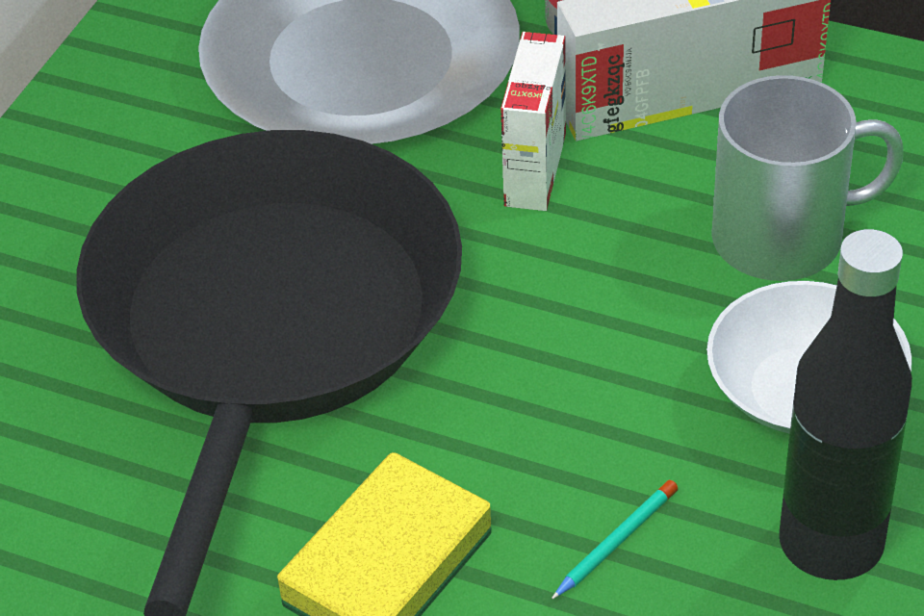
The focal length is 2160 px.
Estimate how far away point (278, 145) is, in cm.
142.5
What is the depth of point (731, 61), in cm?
146.1
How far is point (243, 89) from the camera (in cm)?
150.2
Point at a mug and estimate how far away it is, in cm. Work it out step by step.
Position in the image: (789, 199)
Opposite edges: (730, 264), (838, 93)
Size in pixels = sqrt((838 - 730)^2 + (264 - 93)^2) = 202 px
Physical size ≈ 12.7 cm
Depth = focal length * physical size / size in pixels = 2160 * 12.7 / 202 = 135.8 cm
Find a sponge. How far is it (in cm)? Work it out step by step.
Position in the image: (387, 546)
Opposite edges: (338, 510), (434, 599)
Size in pixels = sqrt((434 - 338)^2 + (599 - 510)^2) = 131 px
Physical size ≈ 7.5 cm
Depth = focal length * physical size / size in pixels = 2160 * 7.5 / 131 = 123.7 cm
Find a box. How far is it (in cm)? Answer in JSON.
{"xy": [679, 55], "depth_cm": 144.4}
